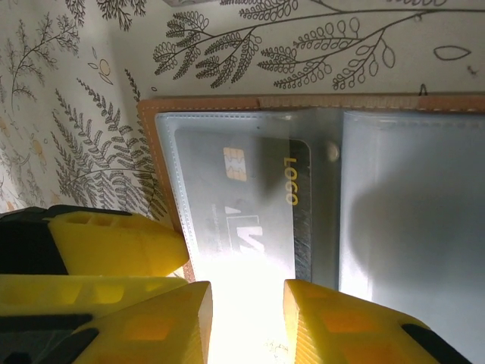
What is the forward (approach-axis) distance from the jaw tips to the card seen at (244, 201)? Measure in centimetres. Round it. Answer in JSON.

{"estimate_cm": 2}

